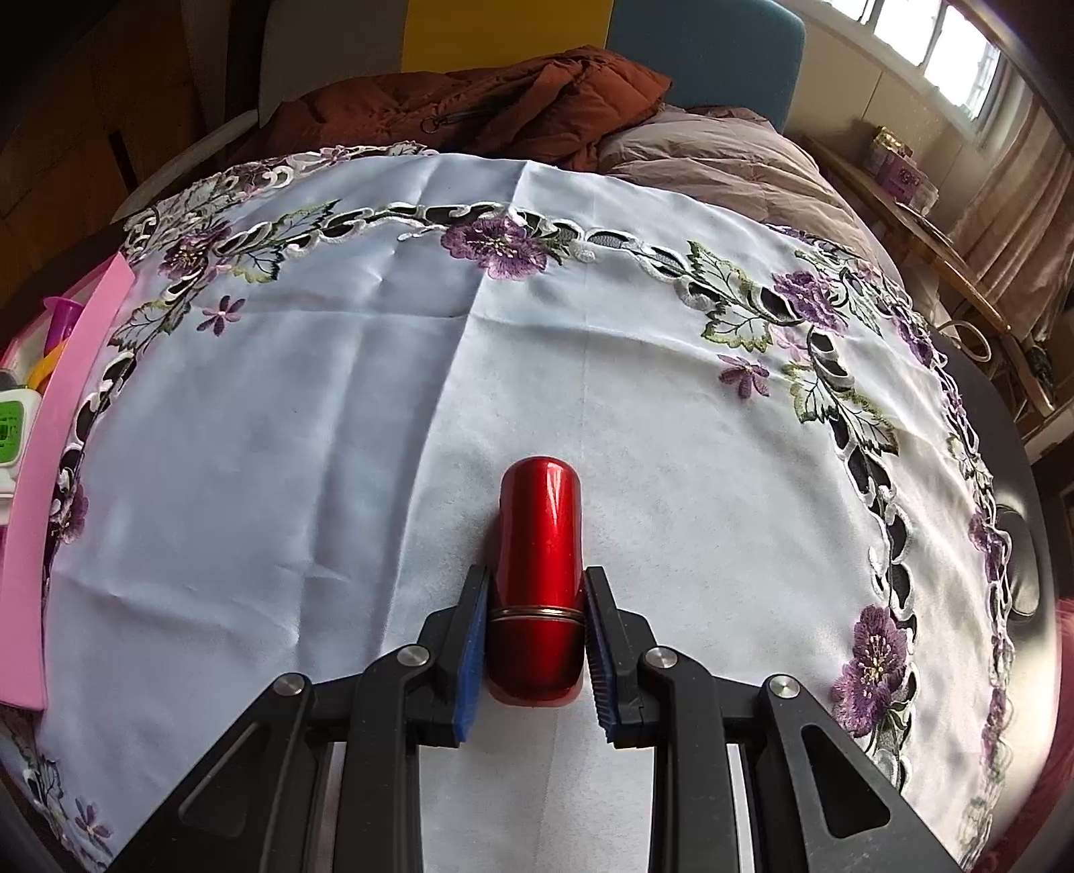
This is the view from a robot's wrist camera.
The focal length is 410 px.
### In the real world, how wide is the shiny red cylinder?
1 in

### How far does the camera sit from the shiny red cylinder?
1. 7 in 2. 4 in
2.

